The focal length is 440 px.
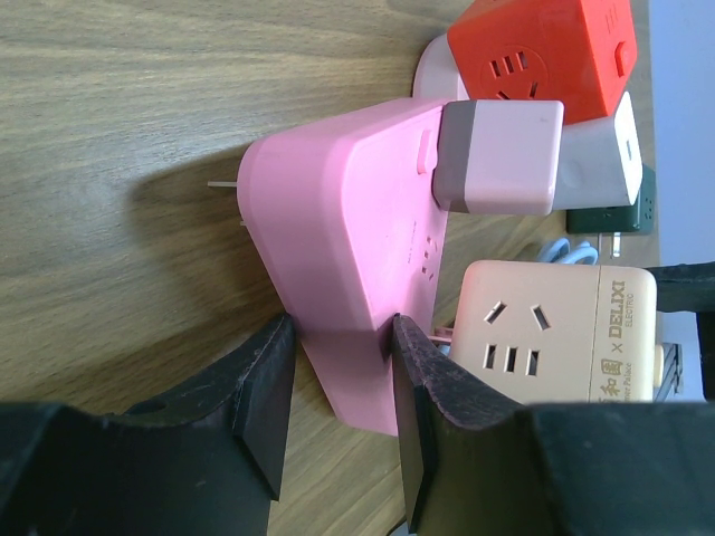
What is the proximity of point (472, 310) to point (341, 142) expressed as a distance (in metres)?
0.07

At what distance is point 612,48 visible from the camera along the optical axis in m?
0.19

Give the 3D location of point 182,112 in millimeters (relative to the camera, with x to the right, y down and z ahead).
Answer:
(-60, -55, 146)

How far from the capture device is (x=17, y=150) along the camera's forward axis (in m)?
0.12

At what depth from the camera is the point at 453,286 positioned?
10.30 inches

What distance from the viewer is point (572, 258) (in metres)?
0.29

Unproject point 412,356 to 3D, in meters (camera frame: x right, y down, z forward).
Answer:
(0.012, 0.019, 0.102)

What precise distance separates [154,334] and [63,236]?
0.131 ft

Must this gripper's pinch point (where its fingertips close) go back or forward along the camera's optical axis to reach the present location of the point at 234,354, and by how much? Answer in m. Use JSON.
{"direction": "back", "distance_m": 0.044}

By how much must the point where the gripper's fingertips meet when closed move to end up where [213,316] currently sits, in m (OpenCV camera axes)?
(-0.047, -0.001, 0.007)

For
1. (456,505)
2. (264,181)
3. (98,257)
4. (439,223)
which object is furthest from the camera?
(439,223)

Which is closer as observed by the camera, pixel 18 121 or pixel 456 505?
pixel 456 505

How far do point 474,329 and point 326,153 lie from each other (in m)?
0.08

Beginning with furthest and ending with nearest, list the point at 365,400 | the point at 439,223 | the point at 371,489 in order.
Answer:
the point at 371,489
the point at 439,223
the point at 365,400

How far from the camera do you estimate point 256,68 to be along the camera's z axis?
0.543 ft

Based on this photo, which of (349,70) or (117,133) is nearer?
(117,133)

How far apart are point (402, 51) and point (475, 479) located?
222 millimetres

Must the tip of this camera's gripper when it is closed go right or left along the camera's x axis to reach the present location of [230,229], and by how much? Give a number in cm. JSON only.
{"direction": "left", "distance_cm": 4.2}

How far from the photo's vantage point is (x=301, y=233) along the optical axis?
11.1cm

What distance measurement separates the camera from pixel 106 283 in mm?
132

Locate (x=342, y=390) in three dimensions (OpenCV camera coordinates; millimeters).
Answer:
(-7, 44, 167)

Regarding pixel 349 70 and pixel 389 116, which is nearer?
pixel 389 116

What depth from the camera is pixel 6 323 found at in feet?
0.38

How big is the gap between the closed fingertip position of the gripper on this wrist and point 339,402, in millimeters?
44

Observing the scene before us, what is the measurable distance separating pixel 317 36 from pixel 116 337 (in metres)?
0.14

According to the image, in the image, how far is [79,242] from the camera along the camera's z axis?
127 millimetres

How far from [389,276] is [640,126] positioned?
0.57 m
